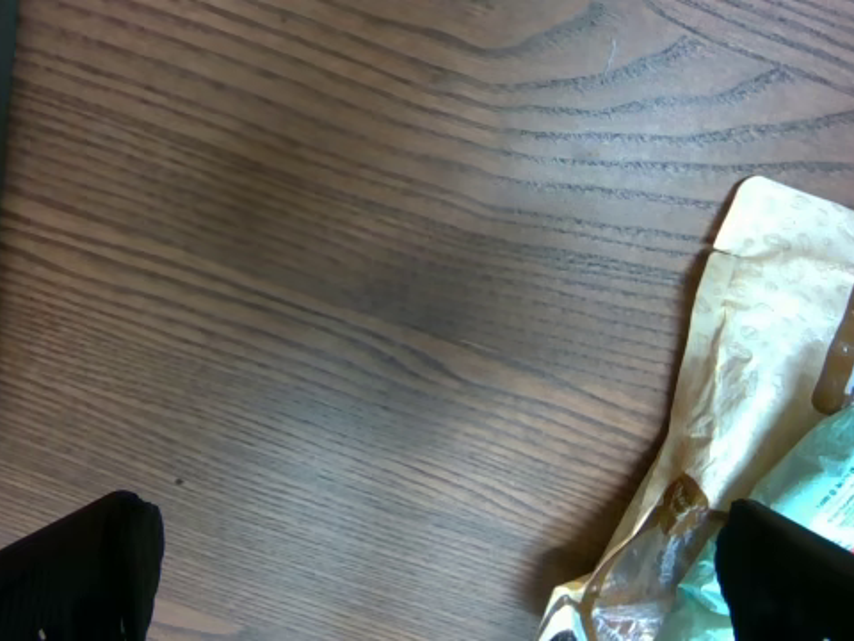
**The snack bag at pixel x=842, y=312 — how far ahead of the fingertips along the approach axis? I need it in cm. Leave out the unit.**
9.9

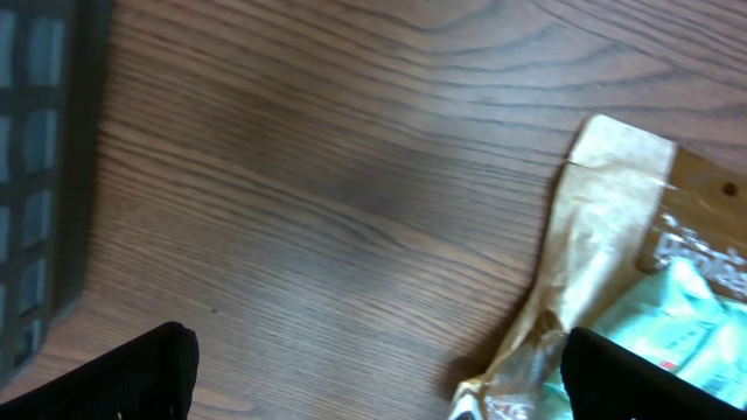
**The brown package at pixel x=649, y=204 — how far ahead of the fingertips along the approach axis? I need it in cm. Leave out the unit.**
10.2

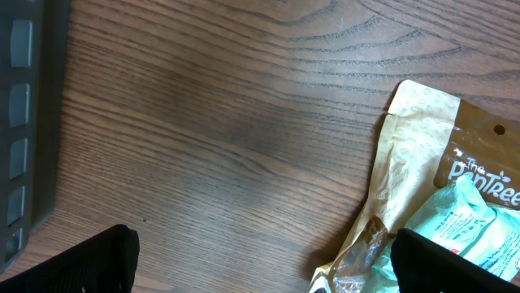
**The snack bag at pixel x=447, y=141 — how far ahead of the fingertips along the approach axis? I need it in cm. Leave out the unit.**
10.1

